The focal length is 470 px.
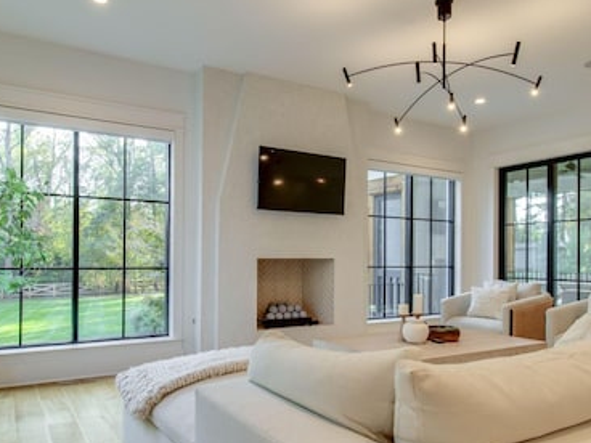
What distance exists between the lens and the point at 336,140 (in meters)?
5.51

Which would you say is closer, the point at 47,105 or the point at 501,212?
the point at 47,105

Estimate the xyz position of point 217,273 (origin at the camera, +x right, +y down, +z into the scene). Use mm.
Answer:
(-780, 530, 4666)

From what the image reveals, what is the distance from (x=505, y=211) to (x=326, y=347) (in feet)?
14.3

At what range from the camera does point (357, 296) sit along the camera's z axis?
557 centimetres

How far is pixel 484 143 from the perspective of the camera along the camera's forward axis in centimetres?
690

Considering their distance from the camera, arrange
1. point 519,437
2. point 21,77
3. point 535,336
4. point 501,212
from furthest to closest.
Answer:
point 501,212 > point 535,336 > point 21,77 > point 519,437

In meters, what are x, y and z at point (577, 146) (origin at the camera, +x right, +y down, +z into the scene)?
(3.33, -0.86, 5.77)

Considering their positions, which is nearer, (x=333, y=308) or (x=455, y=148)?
(x=333, y=308)

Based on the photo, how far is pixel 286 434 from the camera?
1.19m

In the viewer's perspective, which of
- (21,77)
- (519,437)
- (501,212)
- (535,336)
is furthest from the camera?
(501,212)

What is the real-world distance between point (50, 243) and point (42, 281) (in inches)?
14.0

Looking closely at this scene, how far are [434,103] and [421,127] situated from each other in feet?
2.49

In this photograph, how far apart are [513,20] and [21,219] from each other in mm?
4064

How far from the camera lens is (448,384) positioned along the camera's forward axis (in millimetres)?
1065

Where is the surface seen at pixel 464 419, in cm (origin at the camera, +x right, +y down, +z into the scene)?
(38, 44, 103)

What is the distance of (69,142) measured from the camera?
4379 mm

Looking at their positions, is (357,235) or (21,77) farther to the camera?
(357,235)

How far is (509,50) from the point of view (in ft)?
14.2

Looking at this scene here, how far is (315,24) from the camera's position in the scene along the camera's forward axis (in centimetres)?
392

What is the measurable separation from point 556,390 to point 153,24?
12.6 ft

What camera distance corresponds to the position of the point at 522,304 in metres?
4.85

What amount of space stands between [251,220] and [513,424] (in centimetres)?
396
